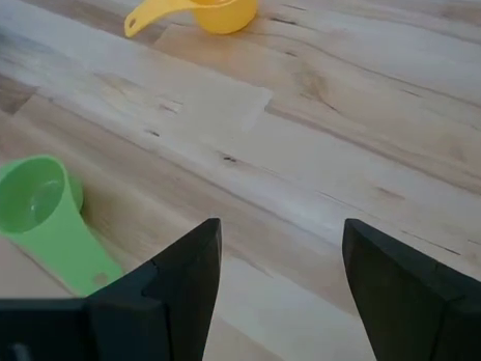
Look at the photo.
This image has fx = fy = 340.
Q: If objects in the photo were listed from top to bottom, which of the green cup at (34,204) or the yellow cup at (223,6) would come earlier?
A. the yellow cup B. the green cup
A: A
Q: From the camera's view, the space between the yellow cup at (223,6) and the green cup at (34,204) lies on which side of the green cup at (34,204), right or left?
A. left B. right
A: B
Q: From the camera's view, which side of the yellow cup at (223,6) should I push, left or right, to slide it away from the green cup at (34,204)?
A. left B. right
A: A
